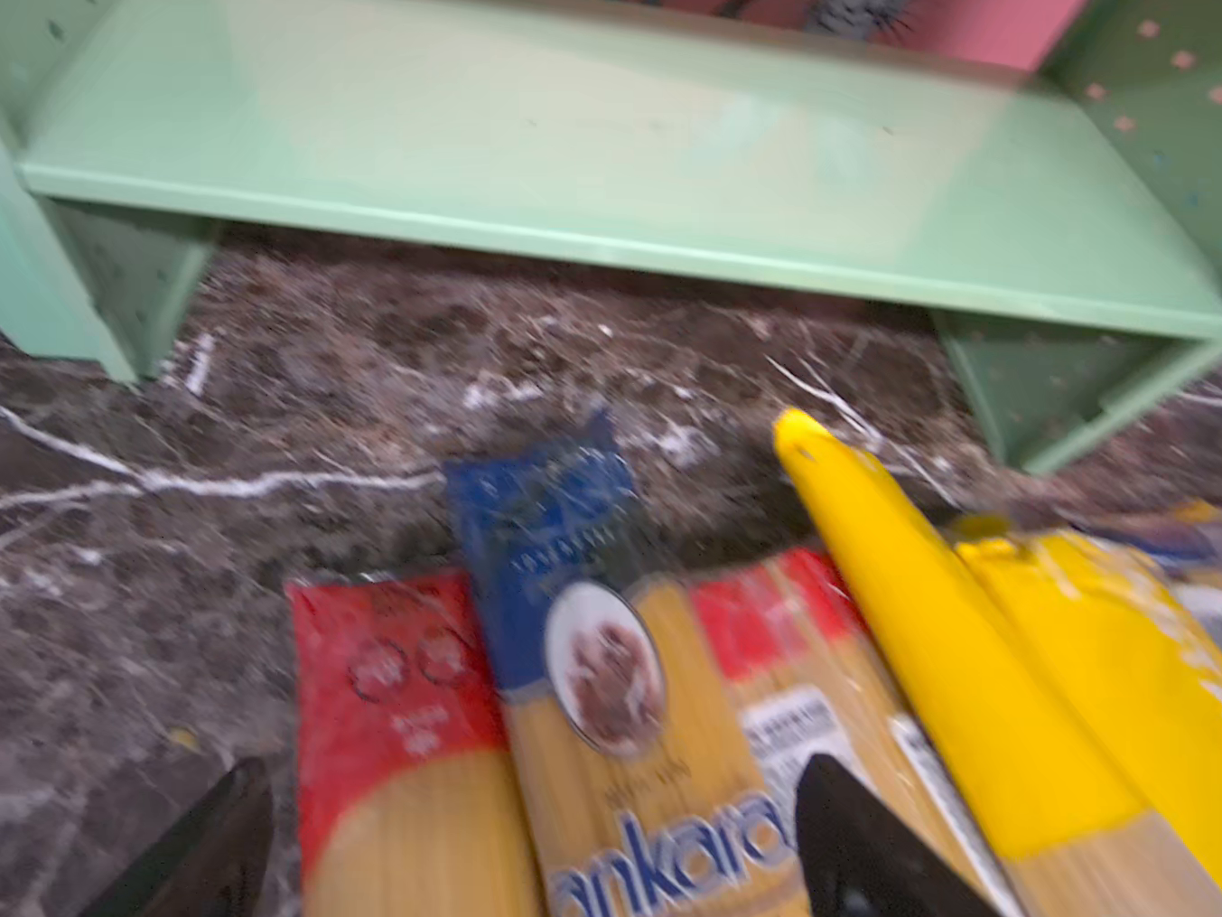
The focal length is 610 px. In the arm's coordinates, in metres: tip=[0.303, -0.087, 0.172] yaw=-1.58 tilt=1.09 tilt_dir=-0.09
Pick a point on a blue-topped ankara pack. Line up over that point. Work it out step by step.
Blue-topped ankara pack: at (627, 762)
Going straight down, the gripper lands at: (463, 853)
Offset right in the image ~ 0.049 m
Offset up in the image ~ 0.021 m
Image right, in the arm's axes = (cos(yaw), sin(yaw)) = (cos(-1.58), sin(-1.58)) = (-0.009, -1.000)
Image up, in the arm's axes = (-sin(yaw), cos(yaw)) = (1.000, -0.009)
Move = offset right * image right + offset up * image up = 0.049 * (-0.009, -1.000) + 0.021 * (1.000, -0.009) = (0.021, -0.049) m
New position = tip + move = (0.303, -0.087) + (0.021, -0.049) = (0.324, -0.136) m
Length of the move = sqrt(0.021**2 + (-0.049)**2) = 0.053 m
Lined up before moving (within 0.02 m)? 0.053 >= 0.02, so no
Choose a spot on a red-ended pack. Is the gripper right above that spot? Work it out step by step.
Red-ended pack: at (395, 668)
Going straight down, the gripper lands at: (463, 853)
Offset right in the image ~ -0.029 m
Offset up in the image ~ 0.055 m
Image right, in the arm's axes = (cos(yaw), sin(yaw)) = (cos(-1.58), sin(-1.58)) = (-0.009, -1.000)
Image up, in the arm's axes = (-sin(yaw), cos(yaw)) = (1.000, -0.009)
Move = offset right * image right + offset up * image up = -0.029 * (-0.009, -1.000) + 0.055 * (1.000, -0.009) = (0.055, 0.029) m
New position = tip + move = (0.303, -0.087) + (0.055, 0.029) = (0.358, -0.058) m
Length of the move = sqrt(0.055**2 + 0.029**2) = 0.062 m
Lined up (within 0.02 m)? 0.062 >= 0.02, so no
